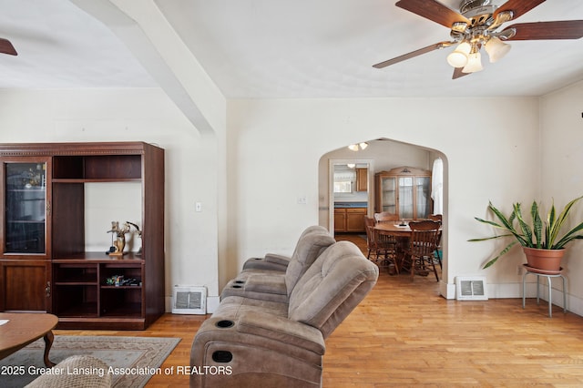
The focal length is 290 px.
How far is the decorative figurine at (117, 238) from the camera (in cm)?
321.3
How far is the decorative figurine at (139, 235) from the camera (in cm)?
334.4
